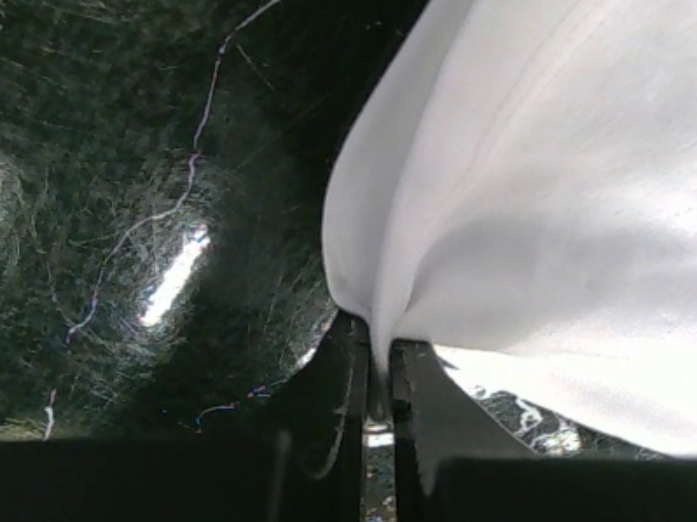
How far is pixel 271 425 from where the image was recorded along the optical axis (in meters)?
0.083

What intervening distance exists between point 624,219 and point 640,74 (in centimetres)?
3.2

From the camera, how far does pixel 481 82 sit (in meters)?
0.104

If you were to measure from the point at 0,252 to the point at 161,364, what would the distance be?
0.045 m

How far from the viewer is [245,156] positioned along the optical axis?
0.116 m

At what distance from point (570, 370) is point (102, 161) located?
11.4 centimetres

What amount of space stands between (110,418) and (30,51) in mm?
112

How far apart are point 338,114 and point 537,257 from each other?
0.052 metres

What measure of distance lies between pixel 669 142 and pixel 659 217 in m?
0.018

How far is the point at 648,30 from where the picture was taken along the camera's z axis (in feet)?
0.315

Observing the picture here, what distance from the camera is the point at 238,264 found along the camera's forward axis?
0.137m

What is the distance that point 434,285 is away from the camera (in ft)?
0.453

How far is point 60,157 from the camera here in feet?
0.385

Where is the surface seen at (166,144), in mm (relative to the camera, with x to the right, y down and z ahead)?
(-30, -20, 115)

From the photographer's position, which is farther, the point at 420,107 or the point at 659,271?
the point at 659,271

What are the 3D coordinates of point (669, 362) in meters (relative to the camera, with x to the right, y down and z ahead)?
(0.077, 0.024, 0.158)

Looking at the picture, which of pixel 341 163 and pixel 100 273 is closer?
pixel 341 163

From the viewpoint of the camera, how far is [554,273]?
0.136 m

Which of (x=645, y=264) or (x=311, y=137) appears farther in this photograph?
(x=645, y=264)

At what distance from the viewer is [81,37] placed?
3.93 inches

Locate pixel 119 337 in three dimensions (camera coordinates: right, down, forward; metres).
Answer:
(-0.051, 0.017, 0.158)

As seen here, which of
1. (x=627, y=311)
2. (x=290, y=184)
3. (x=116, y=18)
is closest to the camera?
(x=116, y=18)

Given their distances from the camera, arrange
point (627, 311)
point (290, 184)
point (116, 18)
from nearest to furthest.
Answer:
1. point (116, 18)
2. point (290, 184)
3. point (627, 311)
